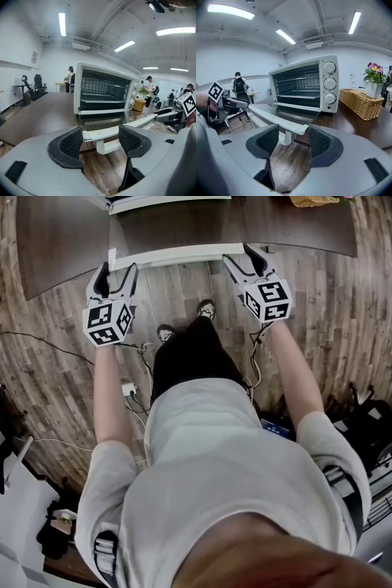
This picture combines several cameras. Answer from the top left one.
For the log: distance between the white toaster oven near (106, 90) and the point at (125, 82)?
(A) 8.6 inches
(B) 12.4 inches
A

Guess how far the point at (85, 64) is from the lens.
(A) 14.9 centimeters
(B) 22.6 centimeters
B

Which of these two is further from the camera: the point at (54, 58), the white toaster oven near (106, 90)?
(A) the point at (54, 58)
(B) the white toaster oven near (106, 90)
A

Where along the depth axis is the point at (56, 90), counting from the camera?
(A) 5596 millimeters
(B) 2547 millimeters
B

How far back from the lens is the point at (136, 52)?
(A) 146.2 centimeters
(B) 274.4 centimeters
B

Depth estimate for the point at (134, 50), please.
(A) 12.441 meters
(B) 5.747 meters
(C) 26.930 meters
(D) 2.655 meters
D

